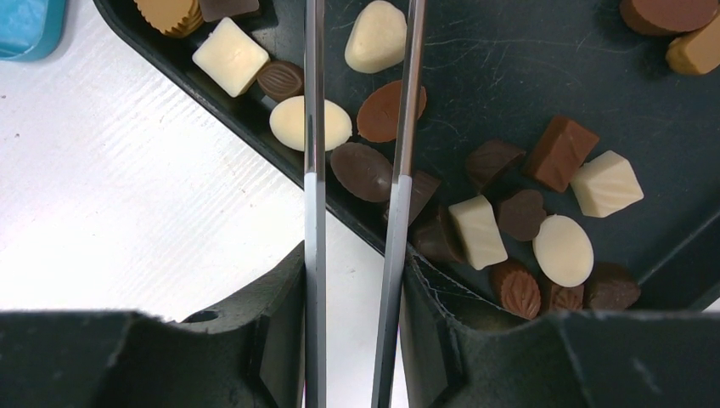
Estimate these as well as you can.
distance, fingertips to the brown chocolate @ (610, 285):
14.7 centimetres
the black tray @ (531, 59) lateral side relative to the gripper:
right
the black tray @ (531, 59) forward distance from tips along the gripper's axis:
9.3 centimetres
